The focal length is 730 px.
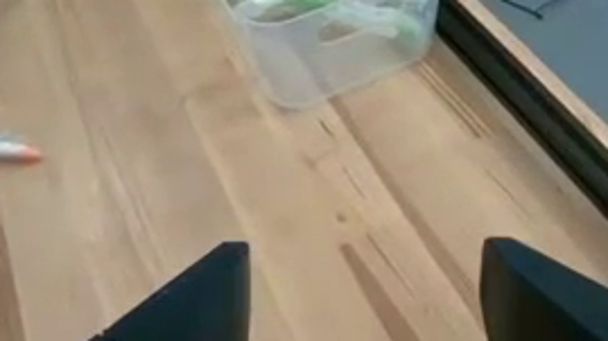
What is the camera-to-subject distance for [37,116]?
0.518 metres

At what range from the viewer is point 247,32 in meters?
0.450

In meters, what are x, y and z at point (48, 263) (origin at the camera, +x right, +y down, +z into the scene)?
(-0.151, 0.055, 0.435)

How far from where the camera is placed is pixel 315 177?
450 mm

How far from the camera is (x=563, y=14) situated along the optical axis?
1.752 meters

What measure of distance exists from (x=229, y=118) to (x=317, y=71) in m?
0.069

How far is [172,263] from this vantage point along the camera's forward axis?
424 mm

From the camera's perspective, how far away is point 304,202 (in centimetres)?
44.0

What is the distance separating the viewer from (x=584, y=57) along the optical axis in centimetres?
165.5

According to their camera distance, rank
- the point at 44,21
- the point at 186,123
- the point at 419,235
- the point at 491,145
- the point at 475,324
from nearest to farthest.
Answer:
the point at 475,324, the point at 419,235, the point at 491,145, the point at 186,123, the point at 44,21

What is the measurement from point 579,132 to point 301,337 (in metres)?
0.203

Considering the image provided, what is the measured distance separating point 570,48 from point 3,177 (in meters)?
1.475

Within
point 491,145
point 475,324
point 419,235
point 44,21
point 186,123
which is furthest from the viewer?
point 44,21

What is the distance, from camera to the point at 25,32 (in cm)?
58.2

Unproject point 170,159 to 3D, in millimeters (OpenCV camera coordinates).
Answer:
(-86, -8, 475)

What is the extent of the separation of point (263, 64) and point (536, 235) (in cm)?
19.6

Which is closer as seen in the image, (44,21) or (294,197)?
(294,197)

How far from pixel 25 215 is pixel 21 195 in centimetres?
1.7

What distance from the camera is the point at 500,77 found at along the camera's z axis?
1.527ft

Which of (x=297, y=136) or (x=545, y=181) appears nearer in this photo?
(x=545, y=181)

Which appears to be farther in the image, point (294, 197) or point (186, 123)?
point (186, 123)

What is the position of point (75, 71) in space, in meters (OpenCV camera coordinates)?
(-0.171, -0.075, 0.544)

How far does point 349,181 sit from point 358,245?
0.047 metres
